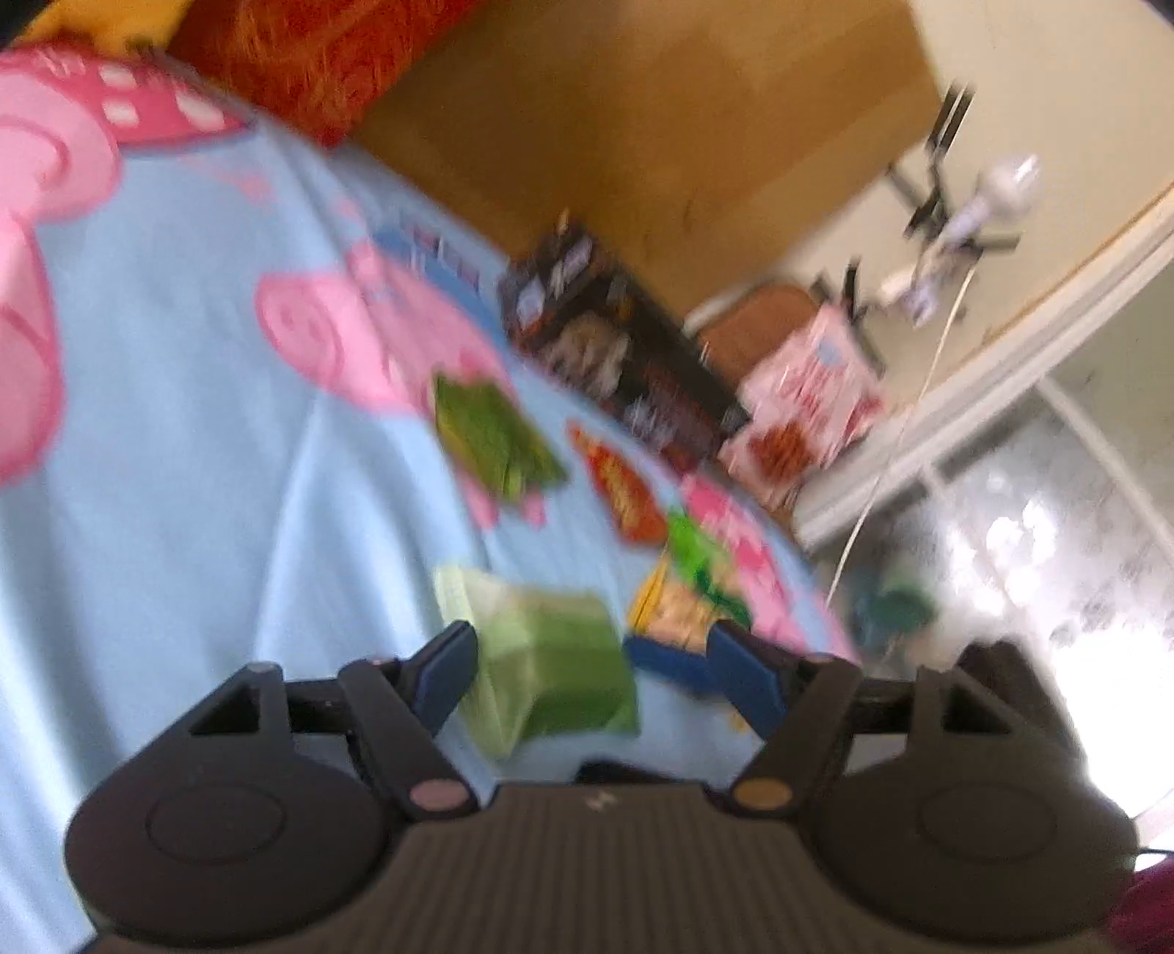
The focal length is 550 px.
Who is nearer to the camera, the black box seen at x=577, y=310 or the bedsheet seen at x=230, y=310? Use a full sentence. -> In the depth comparison of the black box seen at x=577, y=310 and the bedsheet seen at x=230, y=310, the closer one is the bedsheet.
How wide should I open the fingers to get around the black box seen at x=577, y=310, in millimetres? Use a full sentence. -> Width-wise, the black box seen at x=577, y=310 comes in at 79 millimetres.
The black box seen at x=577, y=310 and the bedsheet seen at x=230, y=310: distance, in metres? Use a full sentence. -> In the real scene, the black box seen at x=577, y=310 and the bedsheet seen at x=230, y=310 are separated by 0.213 metres, point to point.
